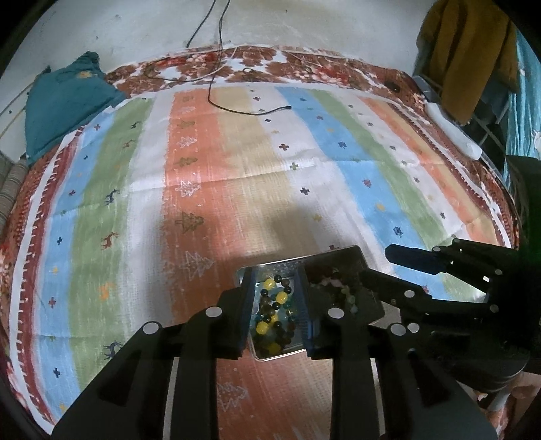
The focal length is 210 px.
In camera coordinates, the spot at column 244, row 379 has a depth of 18 cm.
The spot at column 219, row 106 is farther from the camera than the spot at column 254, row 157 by 9 cm.
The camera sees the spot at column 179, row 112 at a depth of 42 cm.
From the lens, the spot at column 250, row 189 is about 33 cm away.
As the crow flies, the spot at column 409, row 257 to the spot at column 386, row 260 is 16 cm.
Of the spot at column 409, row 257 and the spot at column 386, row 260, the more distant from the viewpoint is the spot at column 386, row 260.
